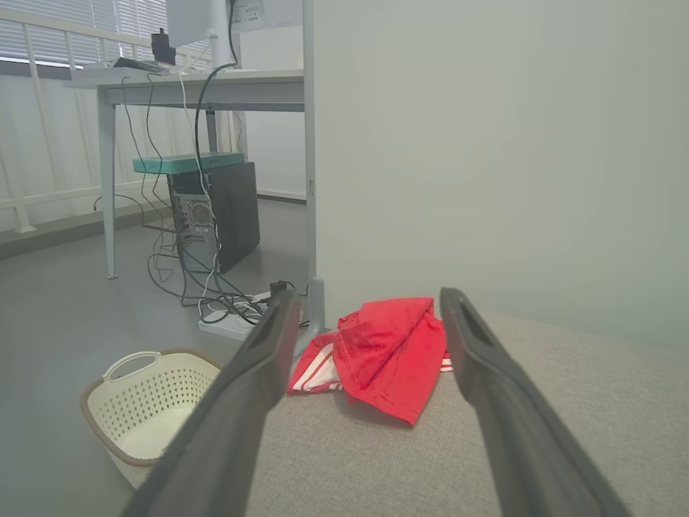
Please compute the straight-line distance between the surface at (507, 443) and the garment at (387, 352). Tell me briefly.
approx 296 millimetres

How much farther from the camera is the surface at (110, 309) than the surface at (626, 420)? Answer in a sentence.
It's 992 millimetres farther away.

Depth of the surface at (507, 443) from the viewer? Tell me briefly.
61 millimetres, roughly.

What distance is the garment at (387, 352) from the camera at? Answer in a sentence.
It's 351 millimetres away.

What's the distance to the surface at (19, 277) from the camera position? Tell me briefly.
Estimated at 1533 millimetres.

